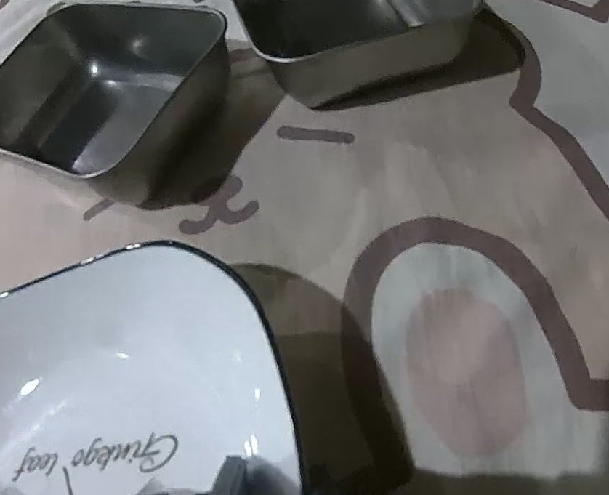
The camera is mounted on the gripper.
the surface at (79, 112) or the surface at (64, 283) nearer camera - the surface at (64, 283)
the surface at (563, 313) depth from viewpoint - 19 centimeters
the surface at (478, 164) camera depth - 23 centimeters
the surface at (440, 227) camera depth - 21 centimeters
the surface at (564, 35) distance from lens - 26 centimeters
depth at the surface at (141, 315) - 18 centimeters
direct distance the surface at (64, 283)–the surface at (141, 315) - 3 centimeters
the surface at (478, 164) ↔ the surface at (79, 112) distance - 22 centimeters
